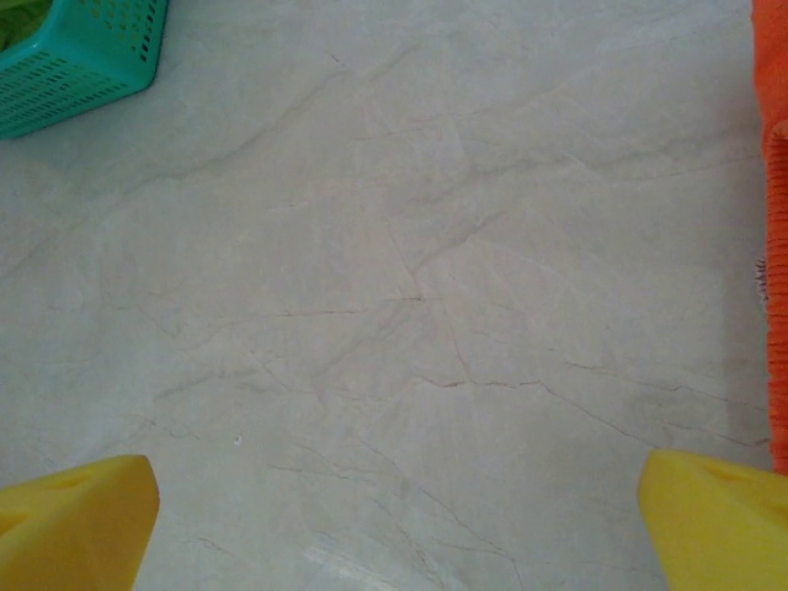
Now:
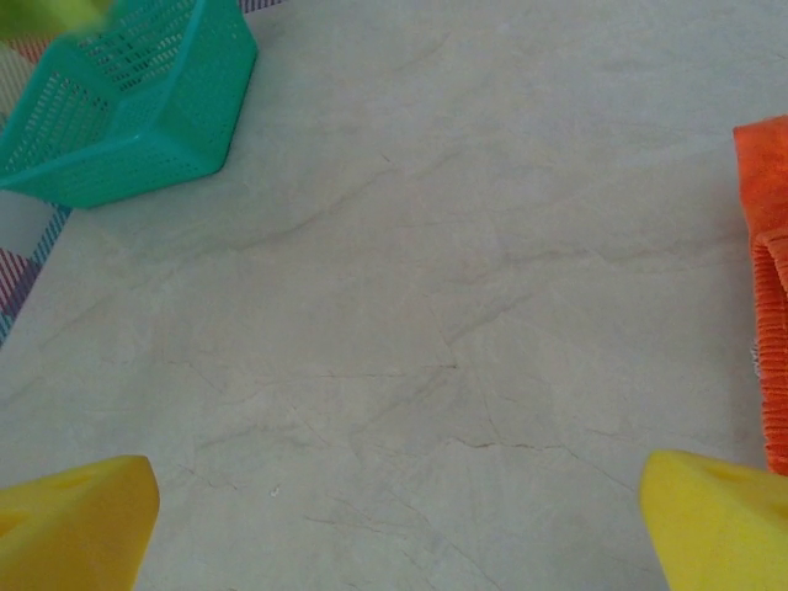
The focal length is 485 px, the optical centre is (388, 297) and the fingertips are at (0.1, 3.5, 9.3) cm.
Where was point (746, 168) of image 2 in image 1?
[764, 38]
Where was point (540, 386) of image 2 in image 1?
[513, 317]
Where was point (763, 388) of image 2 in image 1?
[770, 315]
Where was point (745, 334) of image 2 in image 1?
[748, 248]
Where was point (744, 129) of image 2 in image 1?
out of view
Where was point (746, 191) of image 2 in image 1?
[762, 69]
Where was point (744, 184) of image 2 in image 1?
[759, 60]
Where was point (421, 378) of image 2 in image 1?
[384, 313]
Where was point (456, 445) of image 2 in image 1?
[423, 385]
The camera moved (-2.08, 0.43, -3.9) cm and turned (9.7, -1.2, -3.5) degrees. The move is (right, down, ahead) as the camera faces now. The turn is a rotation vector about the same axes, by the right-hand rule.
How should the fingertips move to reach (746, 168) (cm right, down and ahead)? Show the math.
Same point in image 1: (764, 38)
Lens distortion: small, but the parallax is too slight for a reliable depth
Depth by eye ≈ 23.8 cm
Right of the camera ≈ 17.8 cm
Down from the camera ≈ -6.4 cm
From the fingertips = (right, down, depth) − fingertips = (17.8, -6.4, 23.8) − (0.1, 3.5, 9.3) = (17.7, -9.9, 14.5) cm
Would closing now pinch that exact spot? no
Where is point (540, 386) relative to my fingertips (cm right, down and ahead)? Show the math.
Same point in image 1: (513, 317)
Lens distortion: small
Without the rotation = (513, 317) rotated by (-9.7, 1.2, 3.5) degrees = (523, 409)
Disparity in y = 409 − 386 = 23 px
Pixels from centre = 409 − 297 = 112 px
Depth = (focal length × move down − pixels from centre × move ahead) ÷ disparity = (485 × 0.43 − 112 × (-3.9)) ÷ 23 = (208.55 − (-436.8)) ÷ 23 = 645.35 ÷ 23 = 28.1 cm
Right of the camera = (x − centre x) × depth ÷ focal length = (540 − 388) × 28.1 ÷ 485 = 8.8 cm
Down from the camera = (y − centre y) × depth ÷ focal length = (386 − 297) × 28.1 ÷ 485 = 5.2 cm
From the fingertips = (right, down, depth) − fingertips = (8.8, 5.2, 28.1) − (0.1, 3.5, 9.3) = (8.7, 1.7, 18.8) cm
Would closing now pinch that exact spot? no
